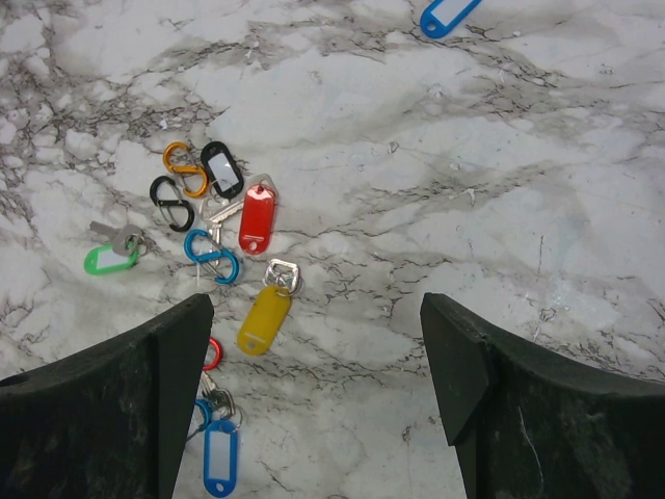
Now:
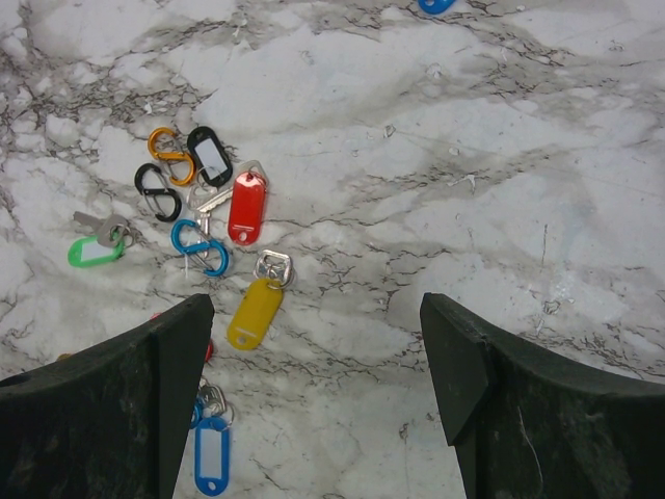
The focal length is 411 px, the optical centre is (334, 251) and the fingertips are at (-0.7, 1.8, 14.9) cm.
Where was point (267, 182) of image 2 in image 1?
[277, 194]
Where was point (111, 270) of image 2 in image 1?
[125, 278]
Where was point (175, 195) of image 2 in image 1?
[188, 207]
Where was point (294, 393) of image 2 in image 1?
[301, 397]
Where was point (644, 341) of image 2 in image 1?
[636, 347]
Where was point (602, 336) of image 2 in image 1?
[596, 342]
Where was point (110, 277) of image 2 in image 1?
[124, 284]
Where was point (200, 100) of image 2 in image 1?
[213, 116]
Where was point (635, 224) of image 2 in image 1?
[626, 235]
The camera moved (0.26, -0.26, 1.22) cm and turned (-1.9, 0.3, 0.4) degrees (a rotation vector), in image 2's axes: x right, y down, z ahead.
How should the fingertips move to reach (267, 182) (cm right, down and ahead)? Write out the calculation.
Match in image 1: (277, 194)
Lens distortion: small
Corrected for the turn = (277, 194) rotated by (1.9, -0.3, -0.4) degrees = (274, 180)
Shift in x = 274 - 267 = 7 px, too small to triangulate
Depth: about 27.1 cm
Right of the camera = (x - centre x) * depth / focal length = (267 - 334) * 27.1 / 411 = -4.4 cm
Down from the camera = (y - centre y) * depth / focal length = (182 - 251) * 27.1 / 411 = -4.5 cm
From the fingertips = (right, down, depth) - fingertips = (-4.4, -4.5, 27.1) - (-0.7, 1.8, 14.9) = (-3.7, -6.3, 12.2) cm
Would closing now pinch that exact spot? no
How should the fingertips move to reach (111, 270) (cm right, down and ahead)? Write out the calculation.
Match in image 1: (125, 278)
Lens distortion: small
Corrected for the turn = (125, 278) rotated by (1.9, -0.3, -0.4) degrees = (123, 266)
Shift in x = 123 - 111 = 12 px
Pixels from centre = 123 - 334 = -211 px
Depth = (focal length * move right - pixels from centre * move ahead) / shift = (411 * 0.26 - (-211) * 1.22) / 12 = (106.86 - (-257.42)) / 12 = 364.28 / 12 = 30.4 cm
Right of the camera: about -16.7 cm
Down from the camera: about 1.4 cm
From the fingertips = (right, down, depth) - fingertips = (-16.7, 1.4, 30.4) - (-0.7, 1.8, 14.9) = (-16.0, -0.4, 15.5) cm
Would closing now pinch that exact spot? no
